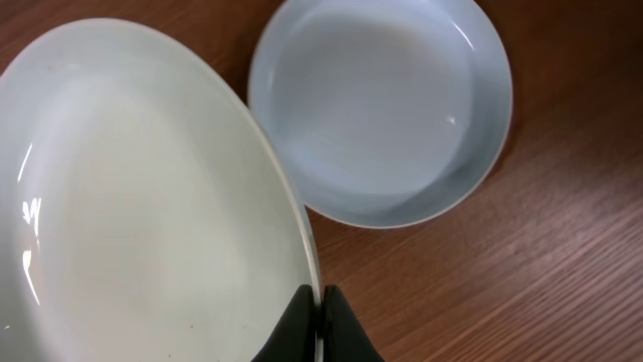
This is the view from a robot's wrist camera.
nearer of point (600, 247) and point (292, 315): Point (292, 315).
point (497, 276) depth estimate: 10.5 inches.
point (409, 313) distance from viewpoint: 10.3 inches.
